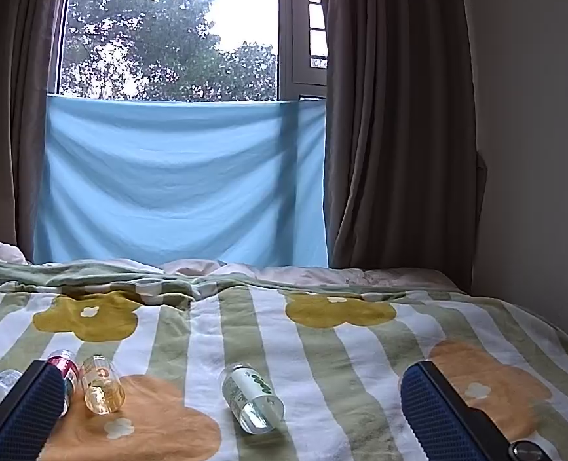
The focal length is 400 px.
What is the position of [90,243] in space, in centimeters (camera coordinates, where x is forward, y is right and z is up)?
(133.7, -69.5, -4.2)

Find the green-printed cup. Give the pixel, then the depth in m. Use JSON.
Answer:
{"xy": [253, 399], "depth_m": 0.470}

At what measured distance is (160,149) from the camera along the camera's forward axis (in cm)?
135.1

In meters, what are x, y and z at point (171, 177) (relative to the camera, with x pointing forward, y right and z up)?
(1.370, -0.390, 0.188)

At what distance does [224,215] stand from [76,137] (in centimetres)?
61.1

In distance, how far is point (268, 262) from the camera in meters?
1.48

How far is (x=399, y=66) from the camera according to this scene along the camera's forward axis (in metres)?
1.26

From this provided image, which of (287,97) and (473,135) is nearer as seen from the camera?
(473,135)

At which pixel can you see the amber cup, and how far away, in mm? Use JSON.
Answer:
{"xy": [102, 384], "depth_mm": 531}

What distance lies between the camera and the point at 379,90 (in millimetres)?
1247

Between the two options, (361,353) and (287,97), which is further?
(287,97)

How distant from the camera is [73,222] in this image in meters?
1.32

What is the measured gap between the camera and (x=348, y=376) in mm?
636

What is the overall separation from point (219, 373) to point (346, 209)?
31.82 inches

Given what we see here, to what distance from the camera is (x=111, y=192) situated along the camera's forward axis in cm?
133.3

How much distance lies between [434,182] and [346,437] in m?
1.09

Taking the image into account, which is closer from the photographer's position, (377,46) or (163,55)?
(377,46)

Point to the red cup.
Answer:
[61, 365]

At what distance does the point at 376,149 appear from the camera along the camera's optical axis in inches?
50.44

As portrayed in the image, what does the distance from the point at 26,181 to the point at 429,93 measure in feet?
4.66
